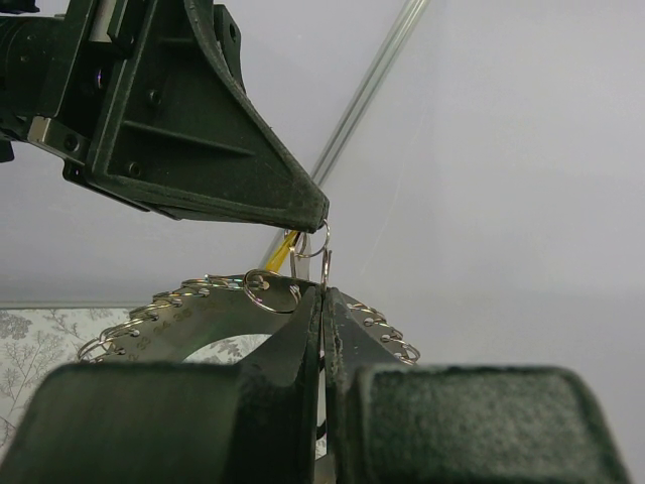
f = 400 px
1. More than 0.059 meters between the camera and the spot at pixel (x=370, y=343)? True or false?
True
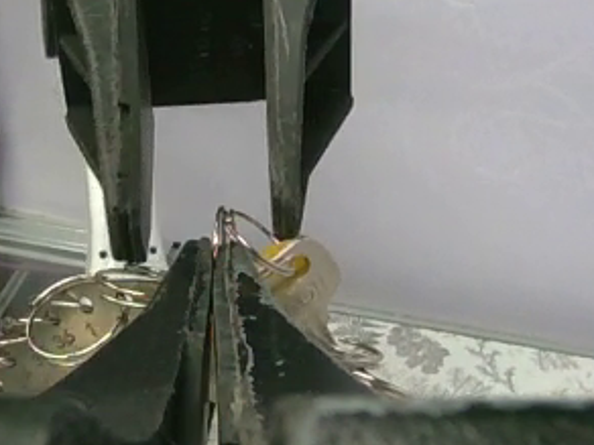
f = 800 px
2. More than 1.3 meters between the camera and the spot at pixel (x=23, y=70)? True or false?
False
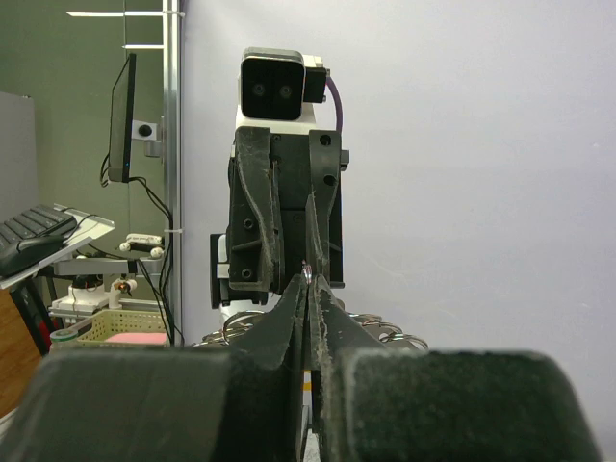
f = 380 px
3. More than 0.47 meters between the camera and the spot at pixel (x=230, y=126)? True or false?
True
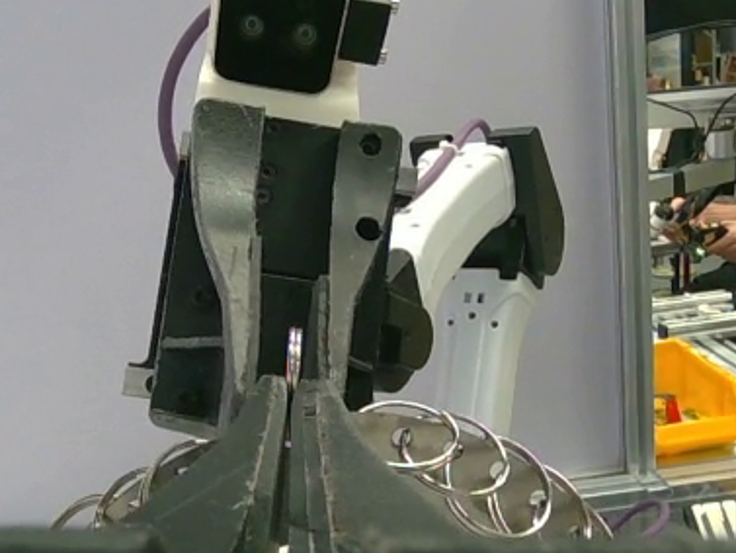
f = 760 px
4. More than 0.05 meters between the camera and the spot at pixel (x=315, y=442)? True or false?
True
